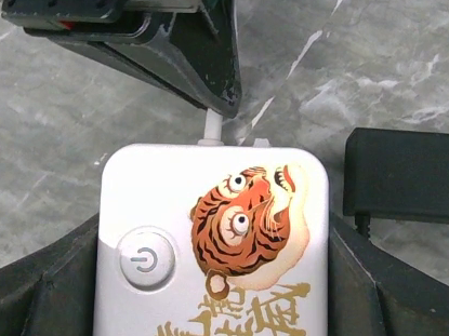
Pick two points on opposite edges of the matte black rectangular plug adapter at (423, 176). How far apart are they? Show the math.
Real size: about 3.5 cm
Edges: (423, 132), (423, 220)
Size in the image = 220 - 132 = 88 px
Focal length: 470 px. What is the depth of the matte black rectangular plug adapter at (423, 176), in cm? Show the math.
Depth = focal length * real size / size in the image = 470 * 3.5 / 88 = 18.7 cm
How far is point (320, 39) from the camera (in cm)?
22.5
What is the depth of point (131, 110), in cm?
22.1
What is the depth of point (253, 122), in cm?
21.7
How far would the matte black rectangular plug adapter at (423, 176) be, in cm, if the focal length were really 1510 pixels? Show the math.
Depth = focal length * real size / size in the image = 1510 * 3.5 / 88 = 60.1 cm
